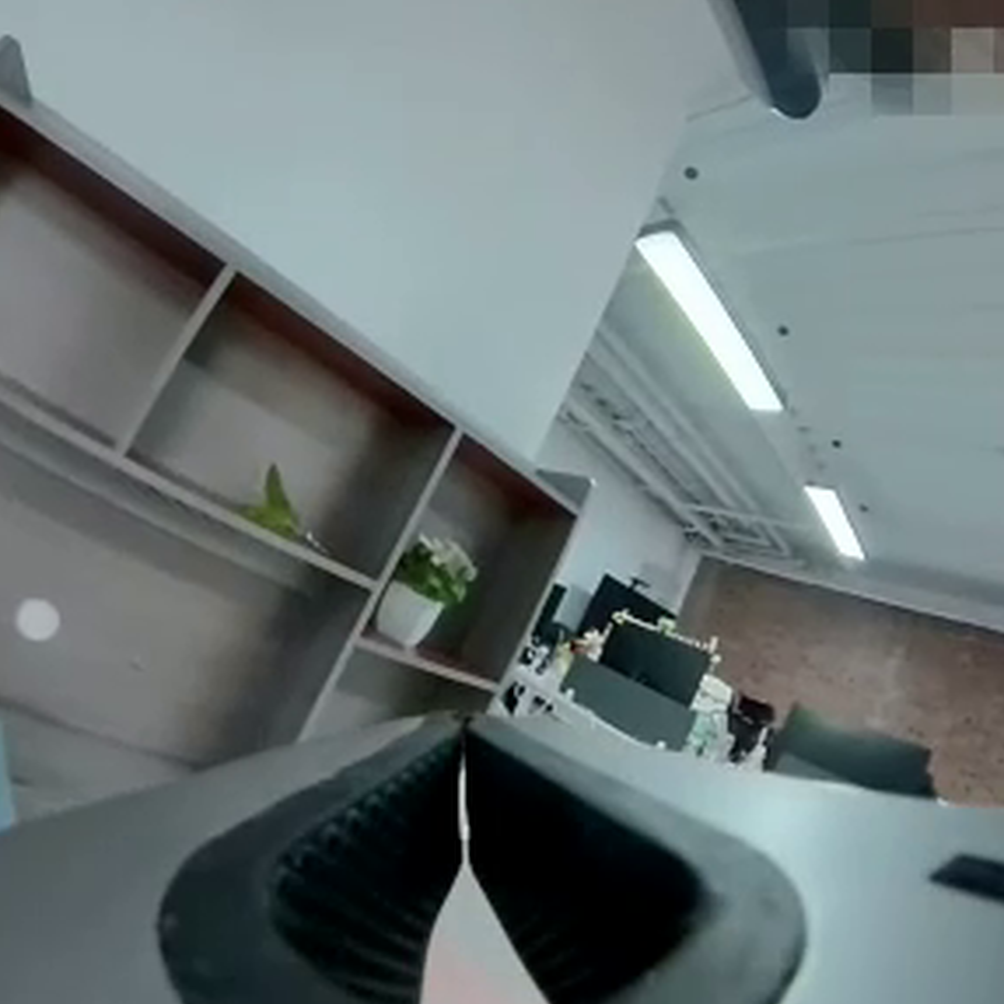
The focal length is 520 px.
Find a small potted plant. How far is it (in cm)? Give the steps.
Pixel: (439, 571)
Opposite edges: (402, 640), (452, 540)
Apparent span = √((452 - 402)² + (640 - 540)²) = 112 px
Physical span ≈ 14.3 cm
Depth = focal length · physical span / apparent span = 520 · 14.3 / 112 = 66.4 cm
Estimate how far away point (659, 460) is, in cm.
450.6
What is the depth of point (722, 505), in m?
4.591
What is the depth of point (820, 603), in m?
4.379
